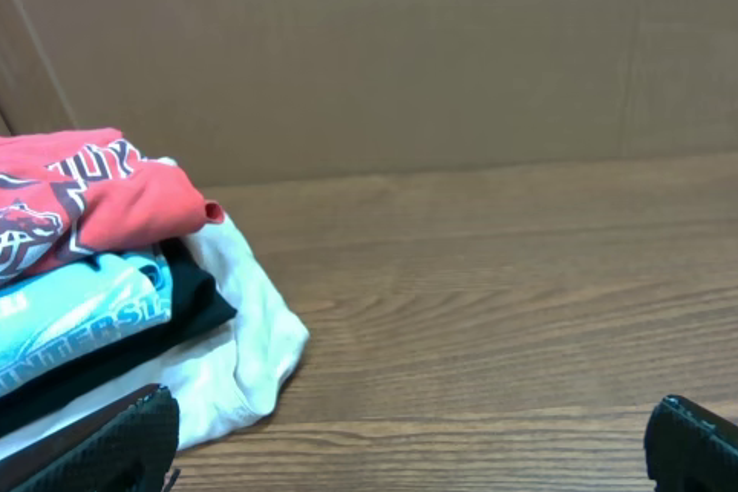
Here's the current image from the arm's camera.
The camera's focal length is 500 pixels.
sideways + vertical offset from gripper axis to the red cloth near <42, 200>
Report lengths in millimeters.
Move 196 mm to the left and 24 mm down.

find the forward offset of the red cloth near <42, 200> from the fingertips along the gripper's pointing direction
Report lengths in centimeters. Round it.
The red cloth near <42, 200>: 17 cm.

